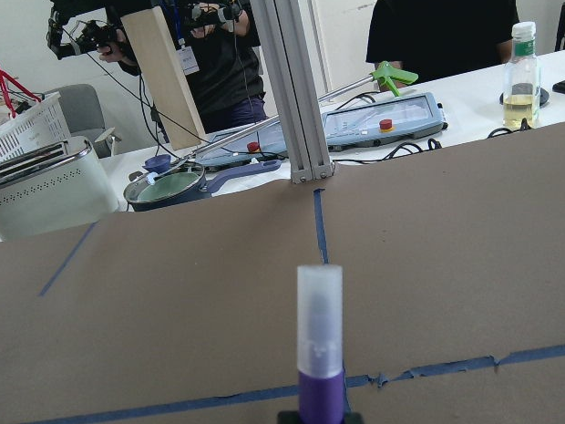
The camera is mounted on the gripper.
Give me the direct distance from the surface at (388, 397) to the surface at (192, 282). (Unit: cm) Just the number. 28.3
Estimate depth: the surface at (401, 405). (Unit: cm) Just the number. 32.4
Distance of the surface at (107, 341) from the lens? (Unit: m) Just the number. 0.473
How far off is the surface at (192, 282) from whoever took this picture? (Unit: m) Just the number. 0.528
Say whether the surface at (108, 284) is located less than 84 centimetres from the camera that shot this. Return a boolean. true
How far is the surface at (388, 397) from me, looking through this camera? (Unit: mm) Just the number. 333
